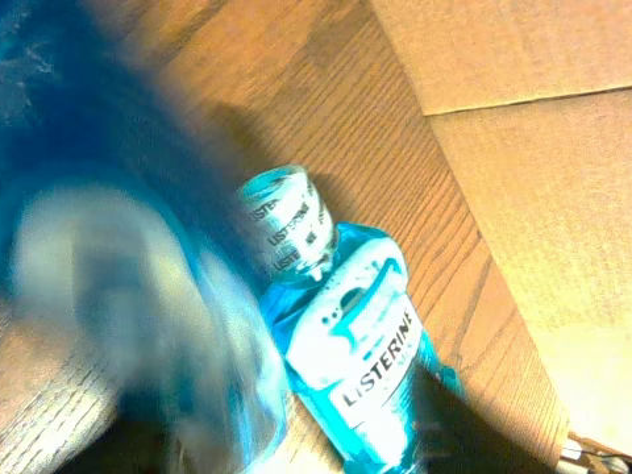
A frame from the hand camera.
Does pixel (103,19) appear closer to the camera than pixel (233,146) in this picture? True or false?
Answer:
true
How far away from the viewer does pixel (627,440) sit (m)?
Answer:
0.406
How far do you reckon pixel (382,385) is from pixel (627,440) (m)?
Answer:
0.360
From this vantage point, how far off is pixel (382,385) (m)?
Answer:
0.179
